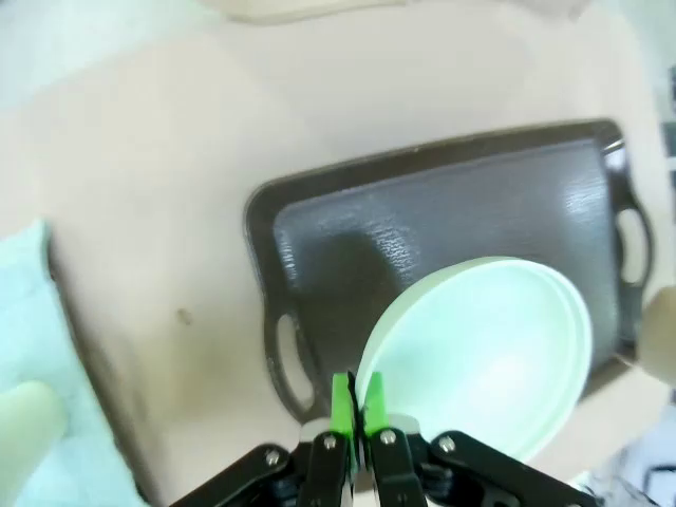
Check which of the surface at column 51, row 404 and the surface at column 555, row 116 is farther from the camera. I'd go with the surface at column 555, row 116.
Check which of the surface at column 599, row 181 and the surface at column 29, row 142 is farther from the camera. I'd go with the surface at column 599, row 181.
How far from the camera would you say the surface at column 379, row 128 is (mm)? Close to 316 millimetres.
